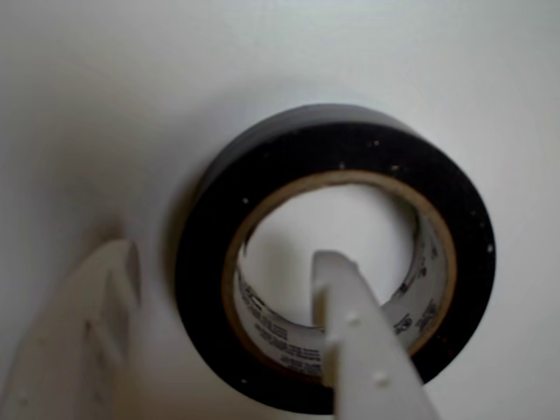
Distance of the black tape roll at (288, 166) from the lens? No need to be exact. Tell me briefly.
The estimated depth of the black tape roll at (288, 166) from the camera is 80 mm.
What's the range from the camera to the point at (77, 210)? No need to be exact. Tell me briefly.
Seen from the camera, the point at (77, 210) lies at a depth of 106 mm.
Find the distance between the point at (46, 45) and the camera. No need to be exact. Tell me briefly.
Along the camera's viewing axis, the point at (46, 45) is 89 mm out.
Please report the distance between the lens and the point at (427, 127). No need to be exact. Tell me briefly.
In camera coordinates, the point at (427, 127) has a depth of 101 mm.
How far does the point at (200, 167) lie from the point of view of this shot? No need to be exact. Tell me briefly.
Measured from the camera, the point at (200, 167) is 103 mm away.
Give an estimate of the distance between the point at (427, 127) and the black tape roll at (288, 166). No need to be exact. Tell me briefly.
From the point at (427, 127) to the black tape roll at (288, 166) it is 74 mm.
